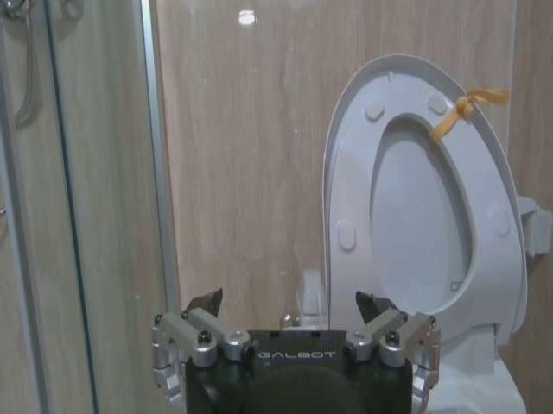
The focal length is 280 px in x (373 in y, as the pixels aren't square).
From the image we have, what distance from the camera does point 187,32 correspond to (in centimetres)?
80.0

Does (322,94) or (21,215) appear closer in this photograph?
(21,215)

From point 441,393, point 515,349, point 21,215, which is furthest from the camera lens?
point 515,349

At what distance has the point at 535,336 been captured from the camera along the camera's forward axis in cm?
83.0

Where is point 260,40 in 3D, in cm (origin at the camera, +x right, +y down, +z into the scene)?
(-5.5, -37.6, 80.8)

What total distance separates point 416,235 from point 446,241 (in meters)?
0.065

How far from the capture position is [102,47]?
2.635 feet

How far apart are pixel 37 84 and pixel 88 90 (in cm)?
12.9

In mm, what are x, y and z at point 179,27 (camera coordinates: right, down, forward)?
(-288, -400, 798)

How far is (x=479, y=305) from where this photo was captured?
0.542 meters

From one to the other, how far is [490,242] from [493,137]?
159 mm

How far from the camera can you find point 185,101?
0.823 m

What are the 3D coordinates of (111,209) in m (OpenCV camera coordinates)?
(-0.460, -0.007, 0.763)

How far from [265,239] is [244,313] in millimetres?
194

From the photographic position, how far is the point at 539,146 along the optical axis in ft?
2.546

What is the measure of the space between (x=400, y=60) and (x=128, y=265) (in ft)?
2.578

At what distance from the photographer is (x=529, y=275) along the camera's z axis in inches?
32.71

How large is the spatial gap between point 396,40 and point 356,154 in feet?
1.446

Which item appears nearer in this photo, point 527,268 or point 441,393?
point 441,393

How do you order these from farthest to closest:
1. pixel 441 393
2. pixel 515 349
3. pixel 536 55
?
pixel 515 349 → pixel 536 55 → pixel 441 393

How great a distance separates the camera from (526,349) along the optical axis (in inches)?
33.80

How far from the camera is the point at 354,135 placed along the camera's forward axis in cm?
56.4
